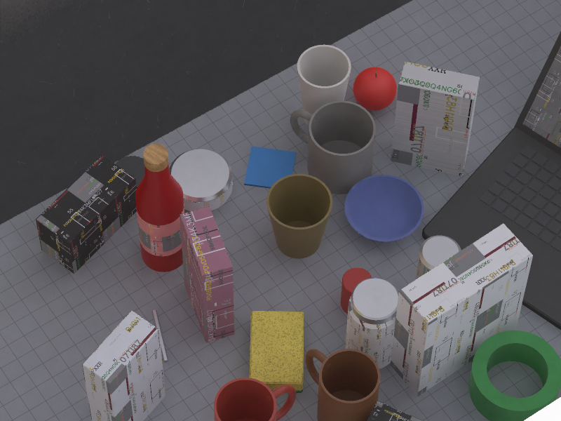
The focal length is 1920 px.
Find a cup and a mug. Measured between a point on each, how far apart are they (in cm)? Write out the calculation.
Cup: pixel (322, 76), depth ≈ 259.9 cm
Mug: pixel (338, 144), depth ≈ 260.1 cm
Offset across the image ≈ 9.4 cm
Depth offset = 260.1 - 259.9 = 0.2 cm
Distance = sqrt(offset across the image^2 + depth offset^2) = sqrt(9.4^2 + 0.2^2) = 9.4 cm
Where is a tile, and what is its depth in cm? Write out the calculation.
Pixel: (268, 166)
Opposite edges: (248, 165), (292, 171)
Size in pixels = sqrt((292 - 248)^2 + (171 - 165)^2) = 44 px
Physical size ≈ 6.1 cm
Depth = focal length * physical size / size in pixels = 1920 * 6.1 / 44 = 266.2 cm
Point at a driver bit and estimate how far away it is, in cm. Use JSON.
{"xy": [163, 343], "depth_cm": 243.4}
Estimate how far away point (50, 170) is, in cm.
295.6
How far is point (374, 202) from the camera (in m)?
2.552
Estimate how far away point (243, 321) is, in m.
2.459
